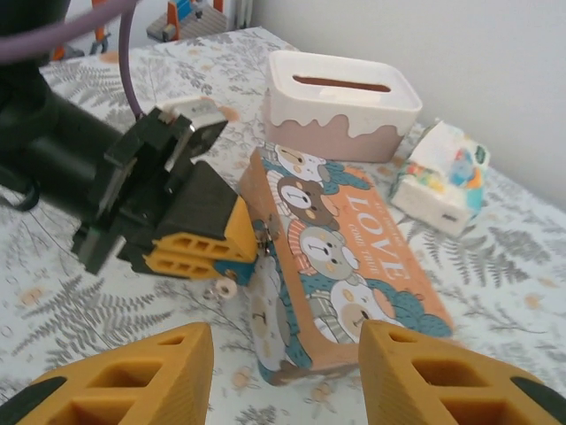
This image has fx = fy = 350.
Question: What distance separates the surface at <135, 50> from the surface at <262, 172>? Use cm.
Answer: 45.5 centimeters

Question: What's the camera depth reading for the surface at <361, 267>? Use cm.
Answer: 23.6 centimeters

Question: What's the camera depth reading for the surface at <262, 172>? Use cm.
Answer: 26.7 centimeters

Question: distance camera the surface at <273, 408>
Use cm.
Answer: 25.6 centimeters

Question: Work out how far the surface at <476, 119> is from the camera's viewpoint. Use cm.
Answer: 55.3 centimeters

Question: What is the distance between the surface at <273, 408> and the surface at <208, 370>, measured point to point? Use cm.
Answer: 19.7 centimeters

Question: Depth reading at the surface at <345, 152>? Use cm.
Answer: 45.6 centimeters

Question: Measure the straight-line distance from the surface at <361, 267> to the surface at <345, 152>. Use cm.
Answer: 25.0 centimeters

